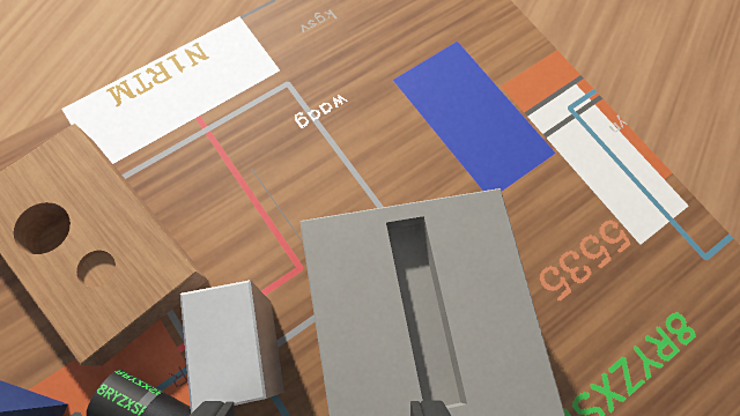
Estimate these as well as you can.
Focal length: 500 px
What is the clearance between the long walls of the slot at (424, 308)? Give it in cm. about 1.5 centimetres
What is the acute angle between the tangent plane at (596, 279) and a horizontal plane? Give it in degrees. about 0°
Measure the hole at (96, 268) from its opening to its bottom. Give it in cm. about 0.3 centimetres
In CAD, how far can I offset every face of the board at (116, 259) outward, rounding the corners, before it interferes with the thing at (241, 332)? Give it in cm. about 1.5 centimetres
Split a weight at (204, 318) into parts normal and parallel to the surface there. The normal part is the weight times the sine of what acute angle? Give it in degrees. about 90°
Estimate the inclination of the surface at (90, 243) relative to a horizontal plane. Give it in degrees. about 0°
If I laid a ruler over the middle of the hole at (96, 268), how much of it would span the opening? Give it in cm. about 1.6 centimetres
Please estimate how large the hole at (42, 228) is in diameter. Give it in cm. about 2.3 centimetres
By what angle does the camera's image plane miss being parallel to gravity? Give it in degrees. about 71°
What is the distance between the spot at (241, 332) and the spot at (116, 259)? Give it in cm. about 8.0 centimetres
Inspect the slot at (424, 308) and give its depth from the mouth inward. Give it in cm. about 1.0 centimetres
